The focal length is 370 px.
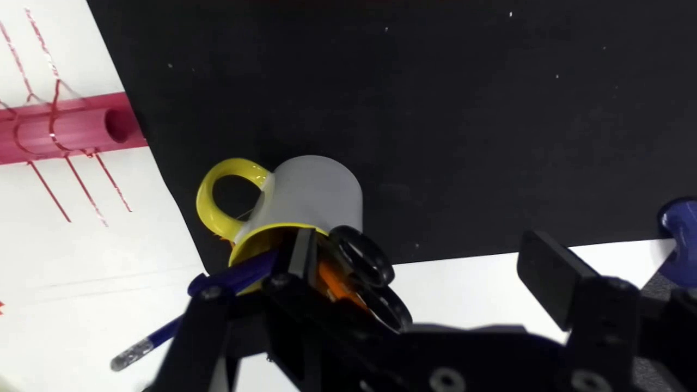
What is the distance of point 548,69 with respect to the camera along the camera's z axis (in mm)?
255

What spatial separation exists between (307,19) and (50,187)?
0.876 feet

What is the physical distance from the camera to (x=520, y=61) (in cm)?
25.4

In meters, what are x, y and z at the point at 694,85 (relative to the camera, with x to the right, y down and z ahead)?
(0.240, -0.075, 0.255)

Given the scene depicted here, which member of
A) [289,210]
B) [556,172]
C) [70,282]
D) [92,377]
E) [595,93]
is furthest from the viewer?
[92,377]

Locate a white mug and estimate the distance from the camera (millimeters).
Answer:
(321, 191), 250 millimeters

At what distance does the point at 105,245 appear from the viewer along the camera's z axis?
0.35 m

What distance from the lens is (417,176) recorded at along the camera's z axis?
0.30 metres

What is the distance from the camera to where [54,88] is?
28.4 centimetres

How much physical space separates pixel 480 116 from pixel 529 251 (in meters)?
0.15

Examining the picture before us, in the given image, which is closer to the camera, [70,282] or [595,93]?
[595,93]

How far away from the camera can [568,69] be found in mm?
255

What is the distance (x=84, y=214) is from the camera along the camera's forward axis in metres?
0.34

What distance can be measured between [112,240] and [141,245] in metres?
0.03

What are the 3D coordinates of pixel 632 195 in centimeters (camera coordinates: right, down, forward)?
(22.9, 0.0, 29.5)

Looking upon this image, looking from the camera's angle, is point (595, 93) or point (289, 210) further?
point (595, 93)

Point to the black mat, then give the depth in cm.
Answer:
[408, 109], 27.3 cm

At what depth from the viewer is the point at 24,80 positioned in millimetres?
282

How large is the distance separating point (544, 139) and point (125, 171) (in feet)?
1.10
